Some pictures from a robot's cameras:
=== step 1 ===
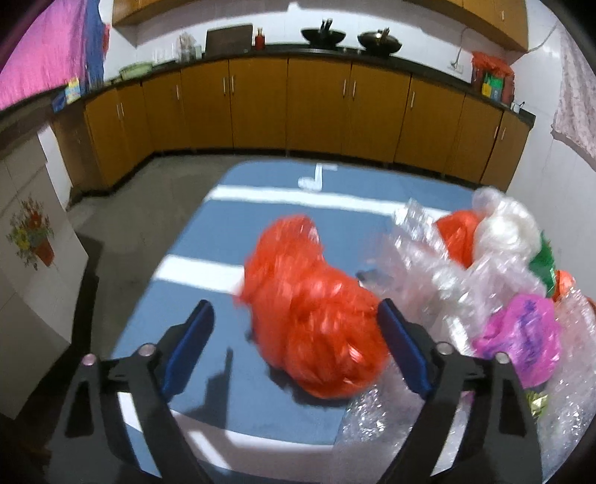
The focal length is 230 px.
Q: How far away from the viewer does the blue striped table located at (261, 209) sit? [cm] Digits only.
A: 25.7
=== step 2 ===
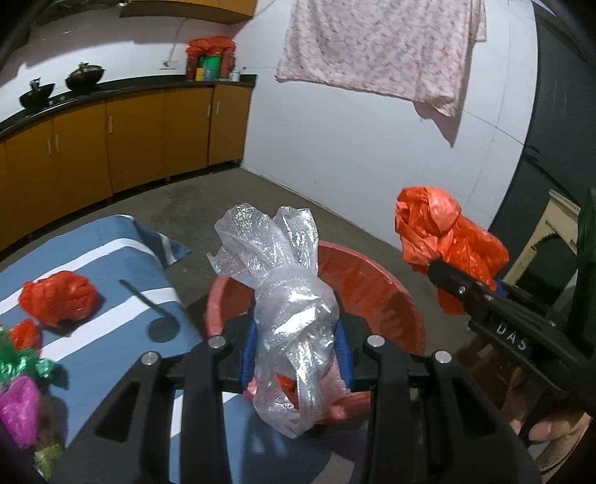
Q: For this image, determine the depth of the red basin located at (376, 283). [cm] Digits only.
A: 35.2
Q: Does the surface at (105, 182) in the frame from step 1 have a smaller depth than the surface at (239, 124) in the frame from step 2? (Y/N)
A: Y
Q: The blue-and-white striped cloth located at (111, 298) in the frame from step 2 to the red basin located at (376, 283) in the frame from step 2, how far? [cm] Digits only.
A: 37.8
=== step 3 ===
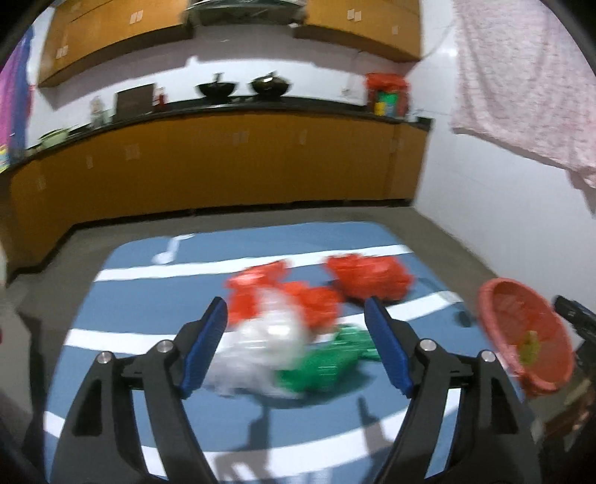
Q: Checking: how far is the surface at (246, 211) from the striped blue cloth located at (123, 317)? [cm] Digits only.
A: 147.2
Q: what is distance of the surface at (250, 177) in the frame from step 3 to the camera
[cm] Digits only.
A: 147.5
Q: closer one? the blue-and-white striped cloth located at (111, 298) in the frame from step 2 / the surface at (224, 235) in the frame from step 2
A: surface at (224, 235) in the frame from step 2
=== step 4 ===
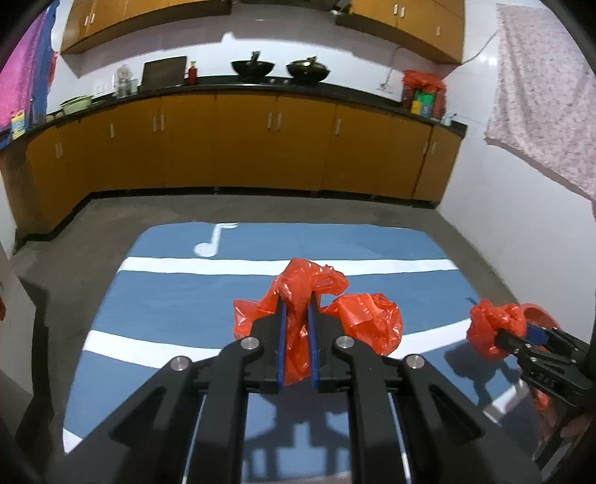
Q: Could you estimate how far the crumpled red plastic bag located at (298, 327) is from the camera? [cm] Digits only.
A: 10.3
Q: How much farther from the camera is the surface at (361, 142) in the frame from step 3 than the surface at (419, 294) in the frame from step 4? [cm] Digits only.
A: 123.8
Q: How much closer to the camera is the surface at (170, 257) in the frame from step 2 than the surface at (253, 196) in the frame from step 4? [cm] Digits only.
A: 102.5
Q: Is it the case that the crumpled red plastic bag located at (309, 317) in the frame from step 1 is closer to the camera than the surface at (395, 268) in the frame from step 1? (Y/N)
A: Y
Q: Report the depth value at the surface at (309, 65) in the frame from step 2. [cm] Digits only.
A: 116.3
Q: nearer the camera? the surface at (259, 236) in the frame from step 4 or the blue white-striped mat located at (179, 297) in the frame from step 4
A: blue white-striped mat located at (179, 297) in the frame from step 4
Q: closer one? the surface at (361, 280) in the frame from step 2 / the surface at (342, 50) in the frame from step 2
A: surface at (361, 280) in the frame from step 2
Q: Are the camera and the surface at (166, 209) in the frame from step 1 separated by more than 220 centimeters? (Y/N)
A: N
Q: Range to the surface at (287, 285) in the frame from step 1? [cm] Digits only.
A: 10.3
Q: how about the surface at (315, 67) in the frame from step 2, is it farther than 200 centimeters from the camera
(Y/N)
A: N
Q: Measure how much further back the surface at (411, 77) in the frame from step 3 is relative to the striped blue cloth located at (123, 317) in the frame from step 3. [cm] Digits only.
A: 135.7
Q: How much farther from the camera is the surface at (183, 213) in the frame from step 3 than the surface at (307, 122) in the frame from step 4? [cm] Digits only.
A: 25.1
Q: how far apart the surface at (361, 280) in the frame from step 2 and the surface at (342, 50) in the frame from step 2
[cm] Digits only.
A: 137.9
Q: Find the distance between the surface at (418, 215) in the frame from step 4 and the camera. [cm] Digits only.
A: 169.4
